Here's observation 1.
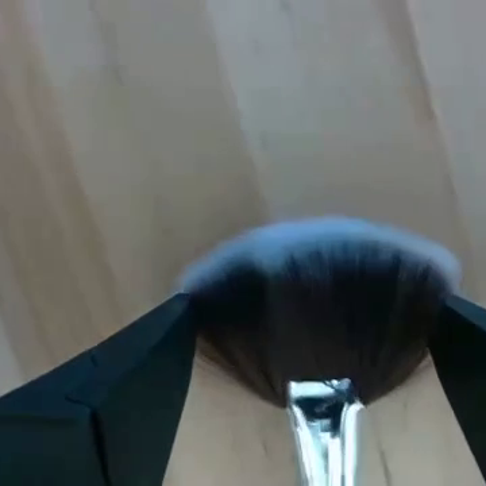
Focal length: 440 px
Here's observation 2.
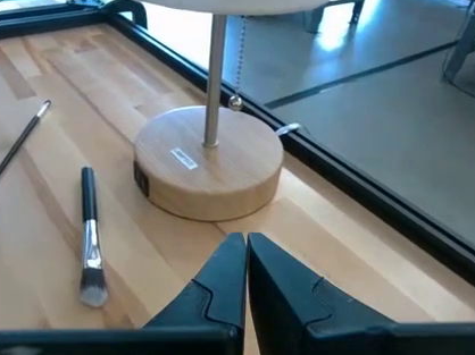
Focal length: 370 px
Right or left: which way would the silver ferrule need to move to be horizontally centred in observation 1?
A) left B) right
A) left

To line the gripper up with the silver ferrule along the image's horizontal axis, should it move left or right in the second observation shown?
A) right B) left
B) left

